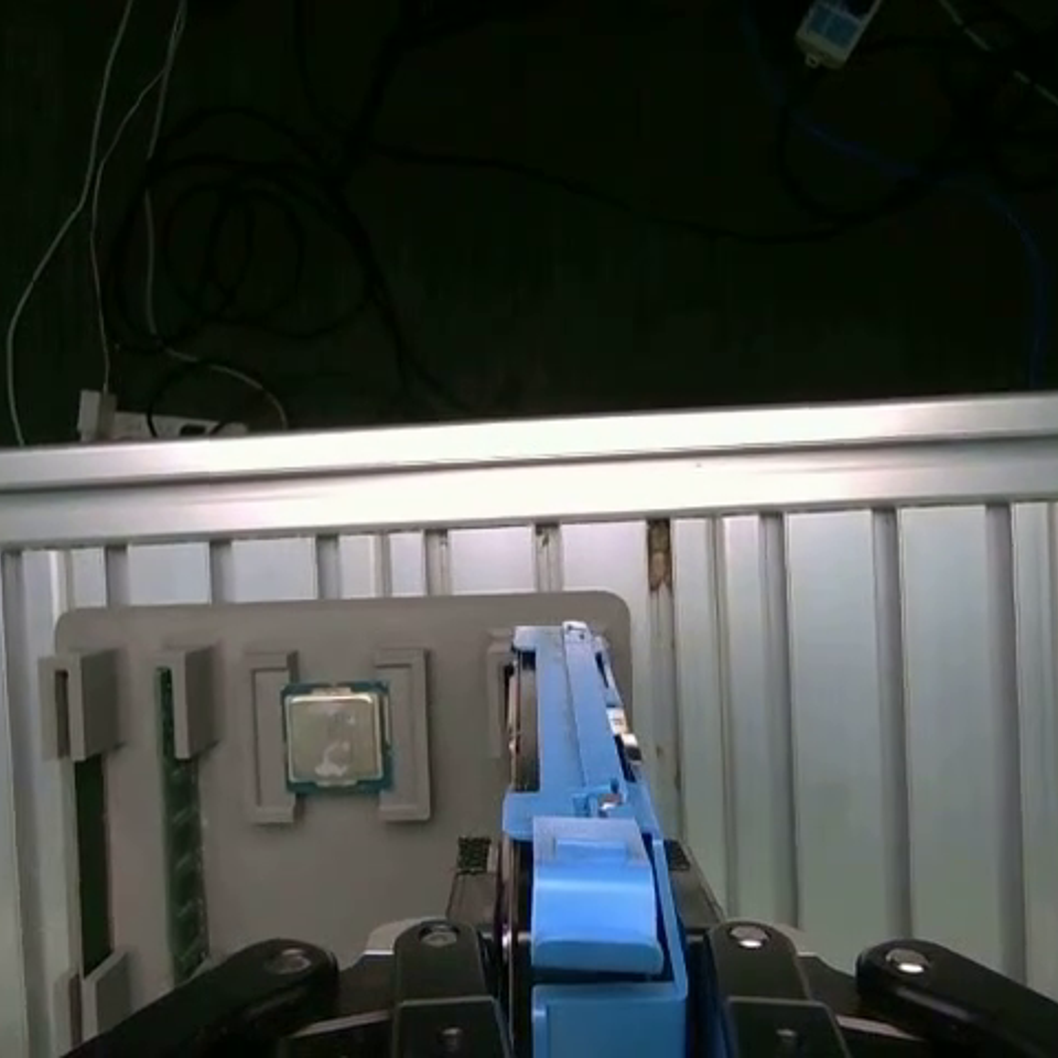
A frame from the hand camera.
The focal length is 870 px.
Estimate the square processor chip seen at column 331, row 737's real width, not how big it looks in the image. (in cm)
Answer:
About 3.6 cm across.
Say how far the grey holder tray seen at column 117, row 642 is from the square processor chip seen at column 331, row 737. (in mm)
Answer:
Approximately 87 mm.
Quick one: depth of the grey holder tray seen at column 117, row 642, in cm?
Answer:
31.2 cm or so.
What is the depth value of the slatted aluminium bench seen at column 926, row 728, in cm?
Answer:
The camera is 30.9 cm from the slatted aluminium bench seen at column 926, row 728.
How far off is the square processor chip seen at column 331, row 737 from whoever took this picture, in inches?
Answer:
Approximately 11.8 in.
